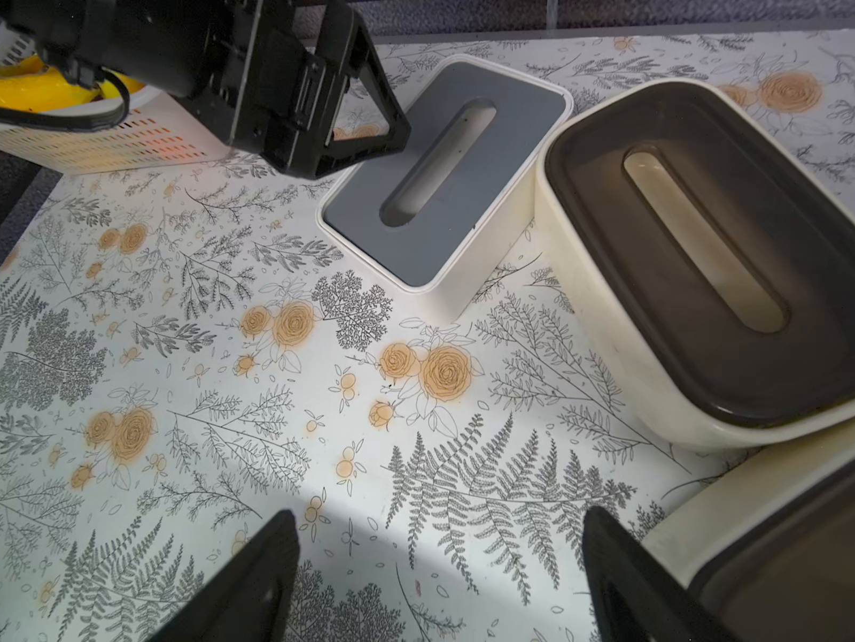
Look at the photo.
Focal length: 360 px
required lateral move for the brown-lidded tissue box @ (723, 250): right
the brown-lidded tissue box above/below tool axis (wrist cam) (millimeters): up 37
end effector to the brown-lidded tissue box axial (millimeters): 118
